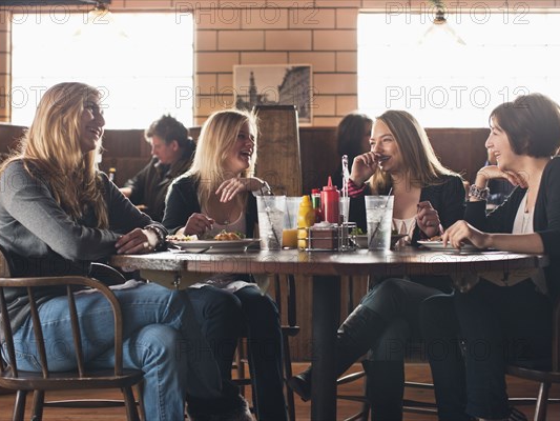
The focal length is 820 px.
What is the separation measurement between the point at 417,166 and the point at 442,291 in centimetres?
61

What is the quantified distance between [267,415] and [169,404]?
0.50 meters

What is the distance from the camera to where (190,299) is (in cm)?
265

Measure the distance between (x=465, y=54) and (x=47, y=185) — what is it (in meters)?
5.49

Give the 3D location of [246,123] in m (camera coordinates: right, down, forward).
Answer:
(-0.14, -0.37, 3.49)

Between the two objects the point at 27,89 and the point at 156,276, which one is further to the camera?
the point at 27,89

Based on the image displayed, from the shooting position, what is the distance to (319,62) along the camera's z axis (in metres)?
7.27

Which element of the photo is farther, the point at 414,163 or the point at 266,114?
the point at 266,114

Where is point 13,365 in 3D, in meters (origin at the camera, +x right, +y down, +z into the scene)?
(-0.71, 0.41, 2.19)

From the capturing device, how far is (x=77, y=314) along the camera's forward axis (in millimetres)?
2186

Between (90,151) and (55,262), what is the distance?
0.45 metres

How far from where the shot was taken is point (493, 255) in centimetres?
223

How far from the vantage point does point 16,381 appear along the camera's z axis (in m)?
2.18

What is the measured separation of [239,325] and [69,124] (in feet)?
2.73

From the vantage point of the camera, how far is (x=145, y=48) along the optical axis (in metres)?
7.41

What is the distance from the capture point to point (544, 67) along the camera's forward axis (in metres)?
7.26

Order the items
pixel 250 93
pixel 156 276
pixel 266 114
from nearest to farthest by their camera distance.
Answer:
pixel 156 276 → pixel 266 114 → pixel 250 93

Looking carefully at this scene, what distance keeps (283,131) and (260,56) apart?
255 cm

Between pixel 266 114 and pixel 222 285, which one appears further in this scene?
pixel 266 114

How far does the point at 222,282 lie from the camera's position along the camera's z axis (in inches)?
117

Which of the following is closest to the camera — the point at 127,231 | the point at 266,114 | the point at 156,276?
the point at 156,276

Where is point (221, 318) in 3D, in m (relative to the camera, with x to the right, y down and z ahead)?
(-0.19, 0.34, 2.60)

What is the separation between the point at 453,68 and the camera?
7210mm
